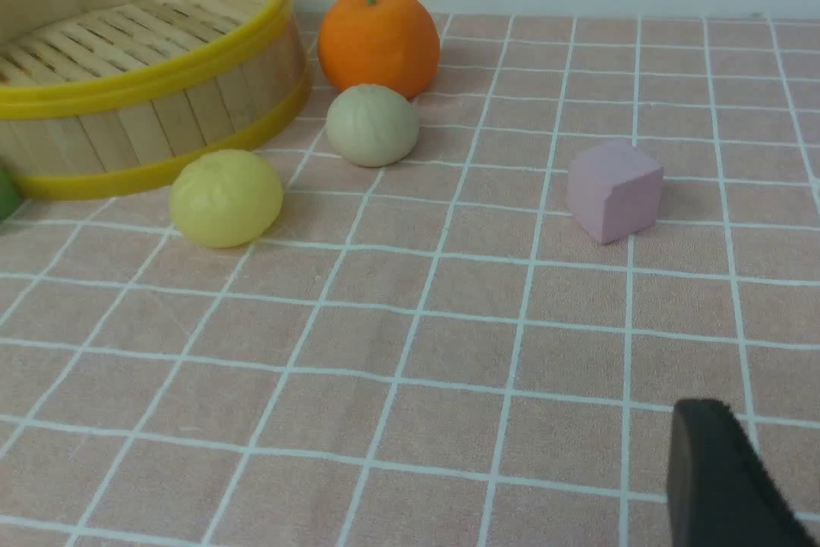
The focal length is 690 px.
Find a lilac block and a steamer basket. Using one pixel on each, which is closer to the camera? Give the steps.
Lilac block: at (616, 189), depth ≈ 32.6 cm
Steamer basket: at (152, 115), depth ≈ 37.5 cm
Compare the depths: 32.6 < 37.5
Closer: lilac block
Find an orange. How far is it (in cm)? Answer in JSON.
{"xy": [378, 46], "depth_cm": 42.3}
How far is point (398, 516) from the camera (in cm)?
25.2
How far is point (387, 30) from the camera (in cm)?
42.0
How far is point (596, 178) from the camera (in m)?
0.33
